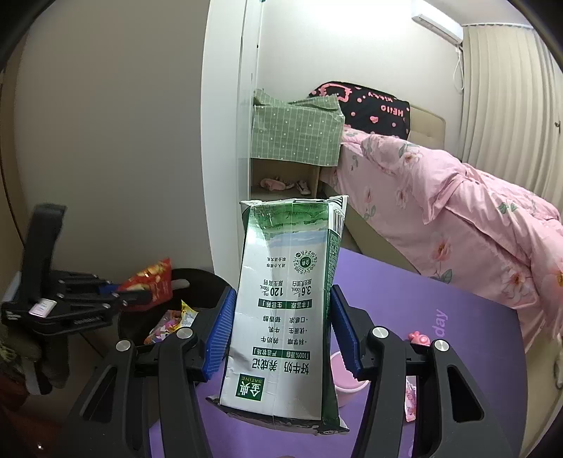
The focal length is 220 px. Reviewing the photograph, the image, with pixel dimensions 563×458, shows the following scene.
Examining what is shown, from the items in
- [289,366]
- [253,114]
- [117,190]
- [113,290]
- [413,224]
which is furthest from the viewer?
[253,114]

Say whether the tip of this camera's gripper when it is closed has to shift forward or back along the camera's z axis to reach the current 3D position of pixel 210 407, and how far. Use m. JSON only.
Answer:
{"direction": "forward", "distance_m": 0.056}

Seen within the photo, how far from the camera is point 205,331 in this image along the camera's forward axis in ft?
0.264

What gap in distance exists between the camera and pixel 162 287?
0.732 ft

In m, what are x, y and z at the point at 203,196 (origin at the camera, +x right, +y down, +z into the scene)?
(-0.115, -0.060, 0.305)

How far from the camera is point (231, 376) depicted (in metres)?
0.089

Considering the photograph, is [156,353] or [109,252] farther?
[109,252]

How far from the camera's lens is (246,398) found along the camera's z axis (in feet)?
0.266

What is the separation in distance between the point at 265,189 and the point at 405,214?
58.19 inches

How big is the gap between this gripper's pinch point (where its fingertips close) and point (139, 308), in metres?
0.176

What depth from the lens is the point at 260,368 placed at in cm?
9.1

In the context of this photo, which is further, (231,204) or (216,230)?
(231,204)

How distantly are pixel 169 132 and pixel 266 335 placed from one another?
0.911ft

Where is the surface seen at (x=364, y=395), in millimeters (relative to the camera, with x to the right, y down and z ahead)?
(102, 194, 202)

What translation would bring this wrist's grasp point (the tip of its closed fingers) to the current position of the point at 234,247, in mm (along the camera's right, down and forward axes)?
(-157, -4, 578)

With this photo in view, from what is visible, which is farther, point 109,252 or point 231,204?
point 231,204

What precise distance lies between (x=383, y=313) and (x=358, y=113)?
6.285 feet

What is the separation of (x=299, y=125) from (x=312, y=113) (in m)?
0.137

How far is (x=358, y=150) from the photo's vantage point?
1.290 metres

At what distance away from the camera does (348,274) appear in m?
0.395

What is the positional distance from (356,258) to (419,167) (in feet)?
1.475

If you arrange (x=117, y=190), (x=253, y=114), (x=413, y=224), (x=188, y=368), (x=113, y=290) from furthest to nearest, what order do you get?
(x=253, y=114)
(x=413, y=224)
(x=117, y=190)
(x=113, y=290)
(x=188, y=368)

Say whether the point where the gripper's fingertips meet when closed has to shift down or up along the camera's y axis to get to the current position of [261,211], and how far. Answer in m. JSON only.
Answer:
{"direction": "up", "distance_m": 0.053}

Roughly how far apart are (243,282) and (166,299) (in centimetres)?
17.0

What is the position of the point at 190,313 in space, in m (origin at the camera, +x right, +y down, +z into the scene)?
(-0.153, 0.128, 0.328)

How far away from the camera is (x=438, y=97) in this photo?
165.9 centimetres

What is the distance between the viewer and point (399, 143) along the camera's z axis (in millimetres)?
740
